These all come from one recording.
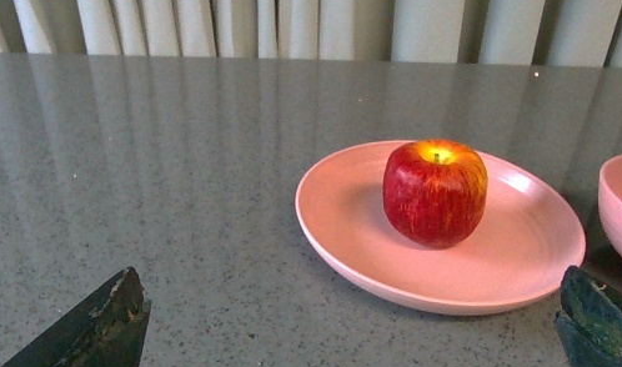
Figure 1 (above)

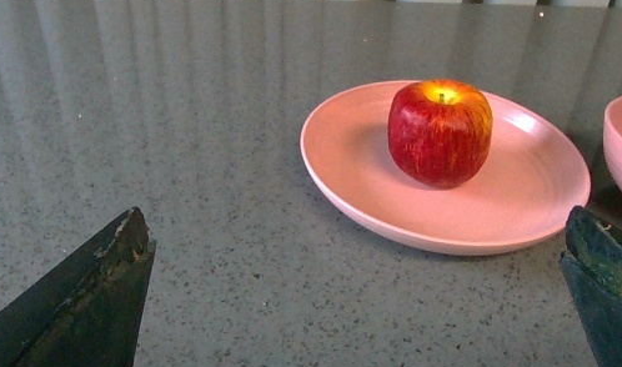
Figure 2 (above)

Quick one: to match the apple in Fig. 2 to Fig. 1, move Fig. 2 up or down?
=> Down.
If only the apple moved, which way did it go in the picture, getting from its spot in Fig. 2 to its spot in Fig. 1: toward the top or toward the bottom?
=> Toward the bottom.
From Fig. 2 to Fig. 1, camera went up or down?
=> Up.
